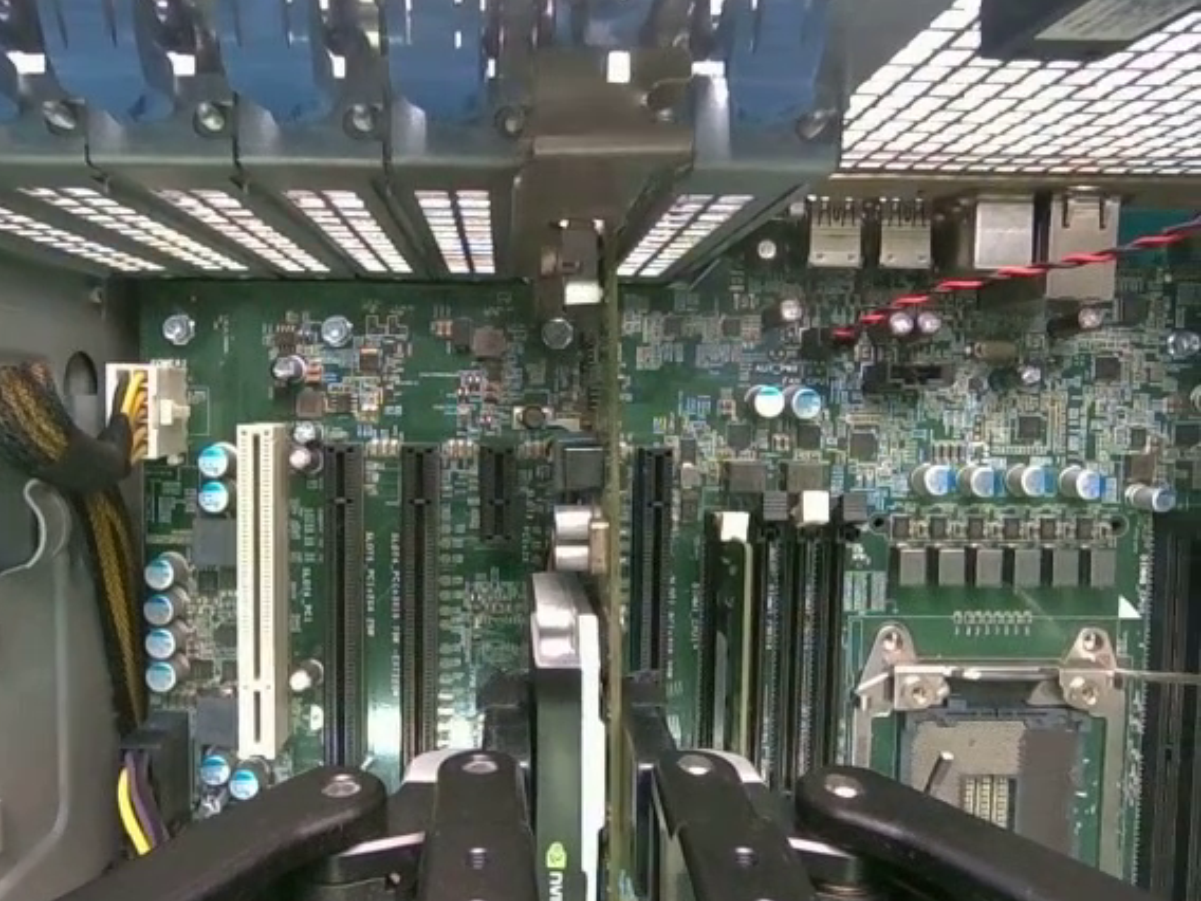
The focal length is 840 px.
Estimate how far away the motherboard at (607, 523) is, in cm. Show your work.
Actual span: about 27.7 cm
Edge pixels: (145, 492), (1151, 561)
Span in pixels = sqrt((1151 - 145)^2 + (561 - 492)^2) = 1008 px
Distance from the camera = focal length * actual span / span in pixels = 840 * 27.7 / 1008 = 23.1 cm
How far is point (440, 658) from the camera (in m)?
0.226
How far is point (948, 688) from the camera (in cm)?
22.4
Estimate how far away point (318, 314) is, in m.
0.223
